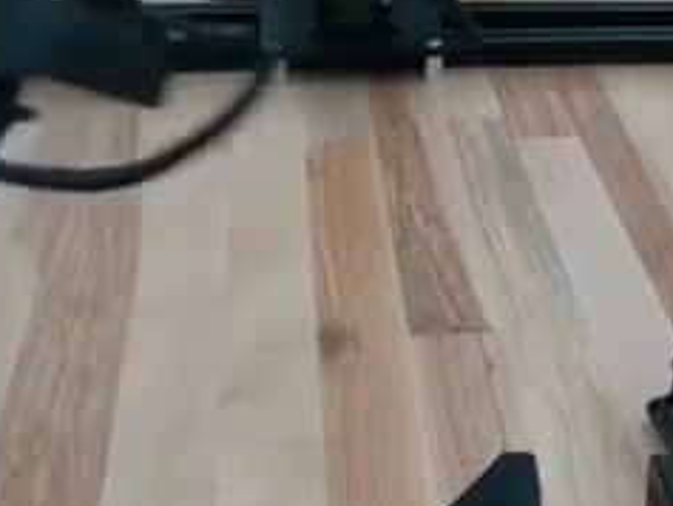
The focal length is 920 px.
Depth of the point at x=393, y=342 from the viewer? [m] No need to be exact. approx. 0.44 m
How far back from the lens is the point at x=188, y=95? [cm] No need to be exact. approx. 64 cm
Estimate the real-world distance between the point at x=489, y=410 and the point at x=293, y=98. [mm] approx. 310 mm
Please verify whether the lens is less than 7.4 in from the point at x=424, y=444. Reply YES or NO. NO
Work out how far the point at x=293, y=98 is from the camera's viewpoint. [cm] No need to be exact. approx. 64 cm
